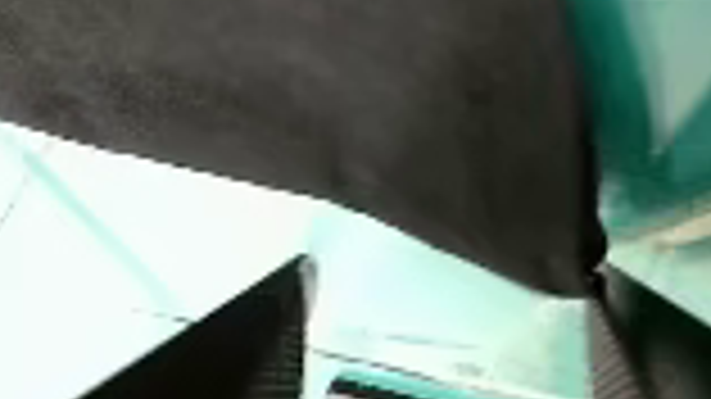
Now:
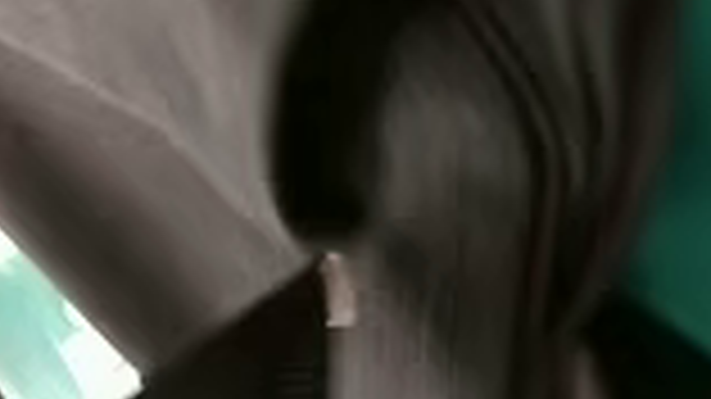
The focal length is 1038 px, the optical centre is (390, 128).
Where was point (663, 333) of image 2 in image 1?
on the gripper
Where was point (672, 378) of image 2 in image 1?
on the gripper
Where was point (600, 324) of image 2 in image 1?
on the gripper
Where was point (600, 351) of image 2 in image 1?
on the gripper
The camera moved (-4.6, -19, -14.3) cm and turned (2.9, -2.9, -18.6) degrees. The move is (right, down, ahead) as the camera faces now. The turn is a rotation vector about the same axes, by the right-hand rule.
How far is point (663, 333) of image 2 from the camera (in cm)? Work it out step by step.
In image 1: it moves with the camera, so can't triangulate
Estimated depth ≈ 13.6 cm
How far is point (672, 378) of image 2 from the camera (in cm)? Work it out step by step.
In image 1: it moves with the camera, so can't triangulate
Estimated depth ≈ 12.3 cm
